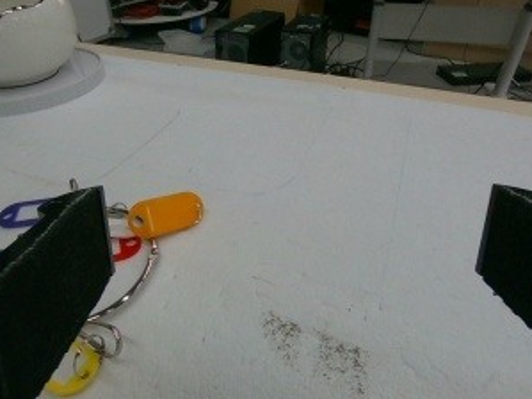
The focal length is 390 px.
The estimated length of the orange tag is 1.7 in.
Along the camera's viewing axis, the orange tag is 8.9 in out.
Width-wise, the orange tag comes in at 0.8 in.
